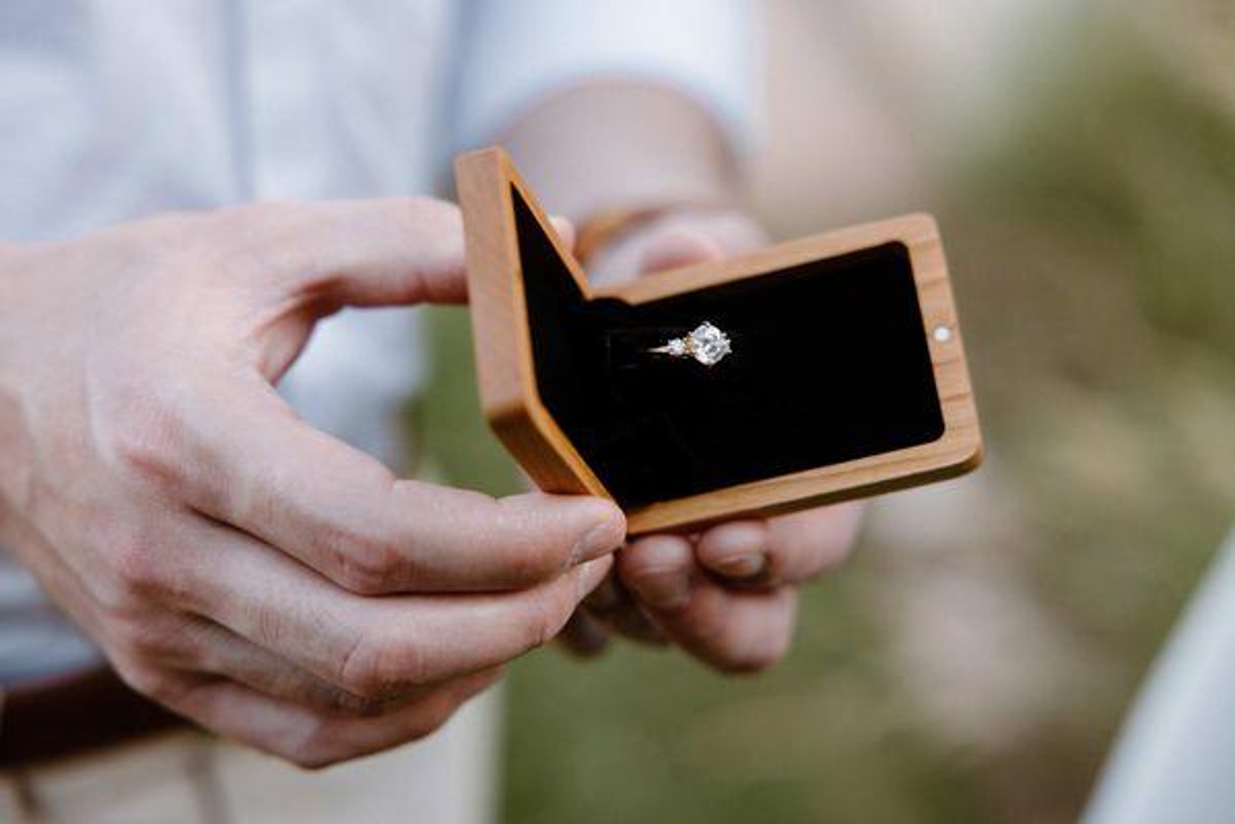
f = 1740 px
physical length of the light wood box at [712, 503] = 93 mm
the diamond ring at [697, 345] depth estimate = 324 mm
sensor-to-open ring box at [737, 417] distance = 329 mm
